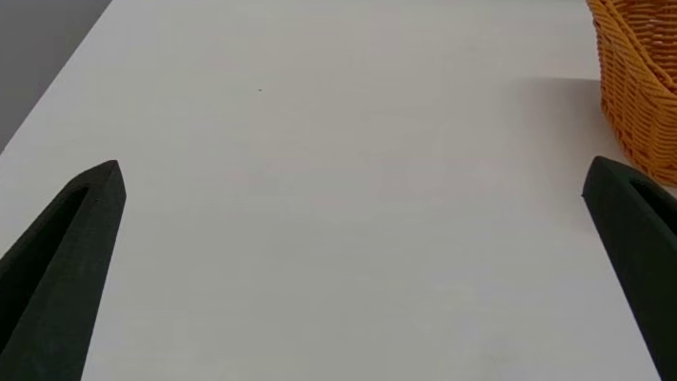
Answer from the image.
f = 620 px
- Is the spot at (x=40, y=72) at less than 100 centimeters from the camera? (yes/no)
- Yes.
- What's the distance to the spot at (x=137, y=272) from the camera position?
- 36.1 centimeters.
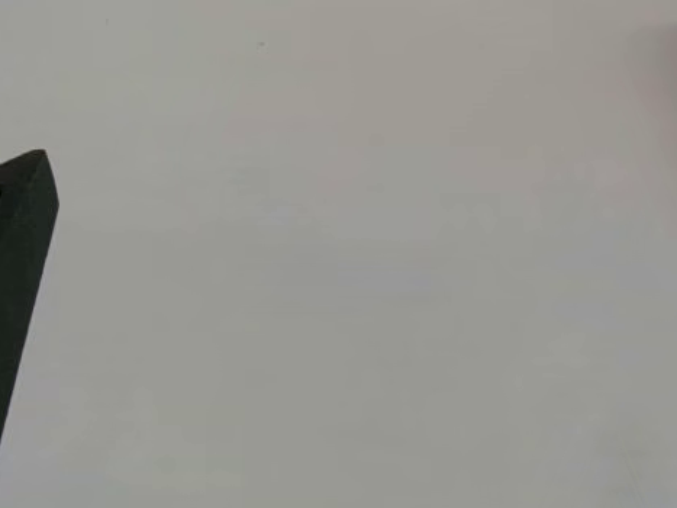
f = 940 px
- Is the spot at (x=480, y=47) at less than 29 centimeters from the camera? (yes/no)
- No.
- What's the distance to the spot at (x=657, y=66) from the camera position?
- 52.9 centimeters.
